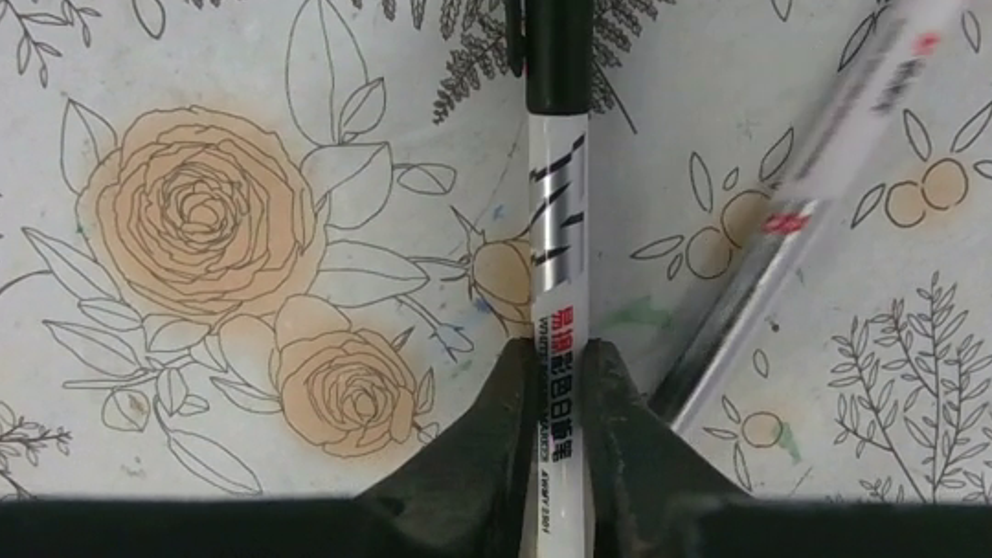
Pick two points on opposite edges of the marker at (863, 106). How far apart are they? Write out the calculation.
True span ≈ 1.2 cm
Edge pixels: (835, 89), (892, 125)
Span in the image = √((892 - 835)² + (125 - 89)²) = 67 px
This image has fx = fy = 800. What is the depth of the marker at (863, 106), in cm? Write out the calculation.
Depth = focal length × true span / span in the image = 800 × 1.2 / 67 = 14.3 cm
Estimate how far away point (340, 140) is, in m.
0.14
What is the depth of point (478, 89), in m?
0.14
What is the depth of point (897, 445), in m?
0.16
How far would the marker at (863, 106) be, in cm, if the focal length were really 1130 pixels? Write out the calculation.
Depth = focal length × true span / span in the image = 1130 × 1.2 / 67 = 20.2 cm
